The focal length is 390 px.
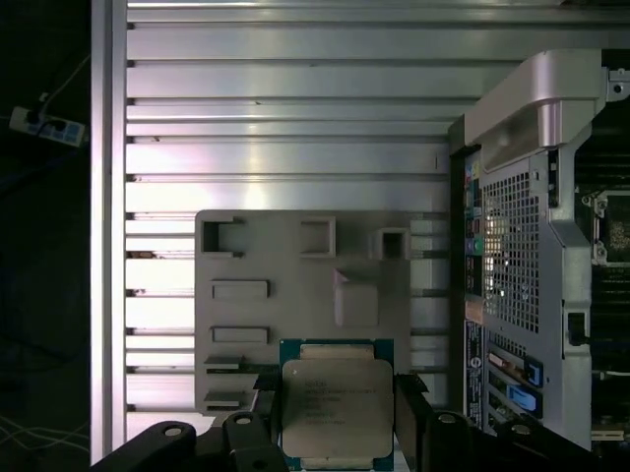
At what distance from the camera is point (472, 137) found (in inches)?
12.94

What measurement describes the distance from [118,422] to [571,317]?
1.374 feet

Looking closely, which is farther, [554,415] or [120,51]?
[120,51]

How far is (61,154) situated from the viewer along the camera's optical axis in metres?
1.19

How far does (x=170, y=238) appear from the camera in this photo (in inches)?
15.76

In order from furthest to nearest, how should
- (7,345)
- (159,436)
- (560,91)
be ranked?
(7,345), (560,91), (159,436)

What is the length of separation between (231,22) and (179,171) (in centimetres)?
16.5

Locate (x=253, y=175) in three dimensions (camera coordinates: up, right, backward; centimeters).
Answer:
(6.7, -6.3, -40.0)

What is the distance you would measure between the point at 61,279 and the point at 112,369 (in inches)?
38.49

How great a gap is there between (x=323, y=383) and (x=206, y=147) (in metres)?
0.32

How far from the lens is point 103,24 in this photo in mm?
396

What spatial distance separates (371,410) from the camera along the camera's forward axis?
144 mm

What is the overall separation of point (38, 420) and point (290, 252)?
1.29 metres

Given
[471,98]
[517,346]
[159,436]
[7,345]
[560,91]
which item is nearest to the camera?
[159,436]

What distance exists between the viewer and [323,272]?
392 mm

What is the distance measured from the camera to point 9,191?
1.18 metres

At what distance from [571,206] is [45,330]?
4.622 feet

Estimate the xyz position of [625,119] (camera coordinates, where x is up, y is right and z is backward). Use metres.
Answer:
(0.108, 0.277, -0.344)

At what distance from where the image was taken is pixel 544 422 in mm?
247

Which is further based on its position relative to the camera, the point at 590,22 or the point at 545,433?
the point at 590,22

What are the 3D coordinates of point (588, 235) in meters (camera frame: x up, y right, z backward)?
(0.005, 0.269, -0.379)

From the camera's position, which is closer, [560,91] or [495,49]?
[560,91]

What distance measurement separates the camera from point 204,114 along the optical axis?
0.40 metres
